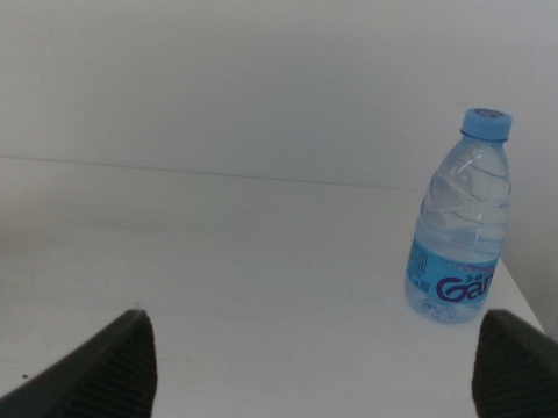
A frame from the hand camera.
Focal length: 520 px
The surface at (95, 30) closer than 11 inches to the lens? No.
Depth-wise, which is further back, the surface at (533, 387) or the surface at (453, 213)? The surface at (453, 213).
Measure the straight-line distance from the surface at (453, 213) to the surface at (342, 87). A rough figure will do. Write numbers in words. Ten inches.
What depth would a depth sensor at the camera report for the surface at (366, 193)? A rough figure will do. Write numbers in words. Twenty-five inches.
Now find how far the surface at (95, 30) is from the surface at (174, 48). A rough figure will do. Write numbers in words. Three inches.
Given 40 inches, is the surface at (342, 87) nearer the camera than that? Yes.
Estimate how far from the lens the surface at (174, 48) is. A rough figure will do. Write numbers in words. Twenty-two inches.
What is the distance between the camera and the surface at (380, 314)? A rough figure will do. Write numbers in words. Seventeen inches.
